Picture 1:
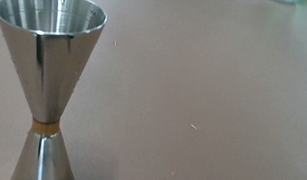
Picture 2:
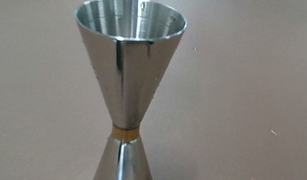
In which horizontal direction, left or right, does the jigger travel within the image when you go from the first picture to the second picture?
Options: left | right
right

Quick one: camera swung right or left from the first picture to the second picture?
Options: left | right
left

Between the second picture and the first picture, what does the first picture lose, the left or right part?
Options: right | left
left

